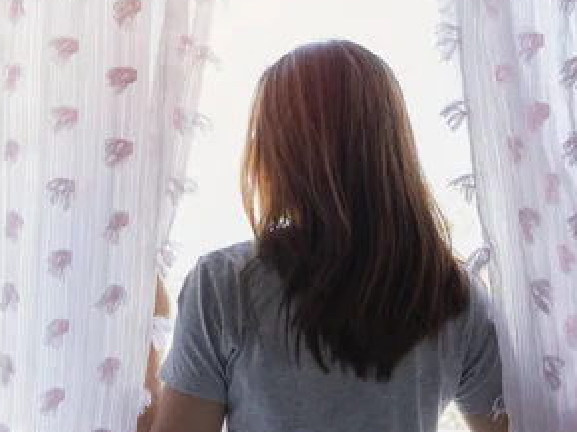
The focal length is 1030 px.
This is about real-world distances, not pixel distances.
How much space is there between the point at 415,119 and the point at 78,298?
55cm

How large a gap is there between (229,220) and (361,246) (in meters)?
0.46

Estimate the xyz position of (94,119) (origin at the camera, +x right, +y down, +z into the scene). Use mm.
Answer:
(-241, -119, 1259)

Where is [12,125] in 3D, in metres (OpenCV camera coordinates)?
(-0.34, -0.11, 1.26)

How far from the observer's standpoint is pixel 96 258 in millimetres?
1256

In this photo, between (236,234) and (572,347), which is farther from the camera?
(236,234)

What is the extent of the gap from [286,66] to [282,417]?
1.31ft

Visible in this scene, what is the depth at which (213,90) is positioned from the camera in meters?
1.37

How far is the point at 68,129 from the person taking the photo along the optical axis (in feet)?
4.13

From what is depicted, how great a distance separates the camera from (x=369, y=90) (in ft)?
3.85

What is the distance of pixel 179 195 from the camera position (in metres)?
1.28

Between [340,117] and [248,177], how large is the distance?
130mm

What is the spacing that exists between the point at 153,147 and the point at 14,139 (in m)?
0.17

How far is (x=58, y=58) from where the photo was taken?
1.26m

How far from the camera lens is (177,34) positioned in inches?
50.1

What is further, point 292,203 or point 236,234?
point 236,234

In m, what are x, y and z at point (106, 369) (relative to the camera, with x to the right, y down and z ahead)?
(-0.23, 0.19, 1.26)

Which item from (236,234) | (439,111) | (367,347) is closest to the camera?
(367,347)

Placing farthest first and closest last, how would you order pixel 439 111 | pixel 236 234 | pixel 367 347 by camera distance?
pixel 236 234, pixel 439 111, pixel 367 347

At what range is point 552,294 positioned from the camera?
129cm

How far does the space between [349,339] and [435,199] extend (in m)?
0.23

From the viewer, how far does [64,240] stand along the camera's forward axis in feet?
4.12
